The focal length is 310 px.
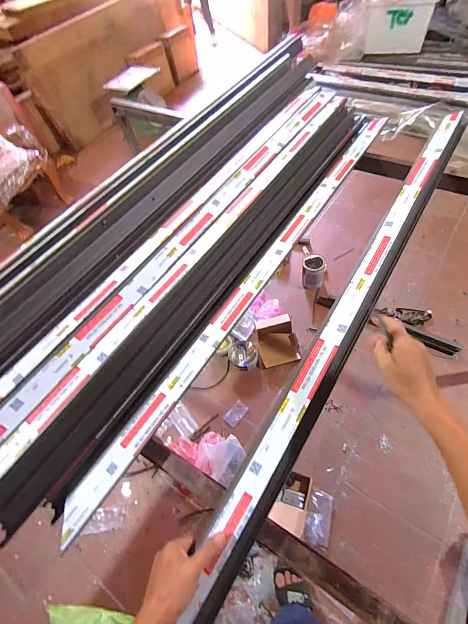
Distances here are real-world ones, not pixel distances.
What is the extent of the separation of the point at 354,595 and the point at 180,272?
649mm

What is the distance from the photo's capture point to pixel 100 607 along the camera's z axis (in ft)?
3.780

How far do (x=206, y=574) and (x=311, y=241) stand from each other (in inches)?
72.32

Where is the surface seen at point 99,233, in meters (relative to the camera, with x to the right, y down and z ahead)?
(-0.371, -0.219, 0.907)

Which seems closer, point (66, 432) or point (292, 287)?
point (66, 432)

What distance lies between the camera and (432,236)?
178.1 centimetres

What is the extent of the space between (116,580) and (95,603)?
8.7 centimetres

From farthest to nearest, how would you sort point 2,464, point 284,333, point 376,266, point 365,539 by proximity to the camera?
point 284,333
point 365,539
point 376,266
point 2,464

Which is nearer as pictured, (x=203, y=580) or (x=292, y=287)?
(x=203, y=580)

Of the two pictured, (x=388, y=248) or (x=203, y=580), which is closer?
(x=203, y=580)

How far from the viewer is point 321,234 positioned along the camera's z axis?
78.88 inches

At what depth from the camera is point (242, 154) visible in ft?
3.153

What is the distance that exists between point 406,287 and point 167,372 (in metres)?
1.540

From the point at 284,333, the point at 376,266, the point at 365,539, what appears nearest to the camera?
the point at 376,266

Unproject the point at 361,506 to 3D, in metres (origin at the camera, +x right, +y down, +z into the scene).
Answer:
(0.502, 0.766, 1.194)

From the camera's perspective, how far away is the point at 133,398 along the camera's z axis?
650 mm

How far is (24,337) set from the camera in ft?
2.470

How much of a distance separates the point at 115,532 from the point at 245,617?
22.87 inches

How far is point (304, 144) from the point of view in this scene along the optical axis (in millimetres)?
932

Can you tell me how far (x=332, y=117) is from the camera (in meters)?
0.997

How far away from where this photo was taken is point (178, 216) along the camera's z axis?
0.823 meters

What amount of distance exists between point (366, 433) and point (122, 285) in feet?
3.887

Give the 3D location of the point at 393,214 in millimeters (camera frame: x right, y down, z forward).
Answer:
(389, -239, 750)
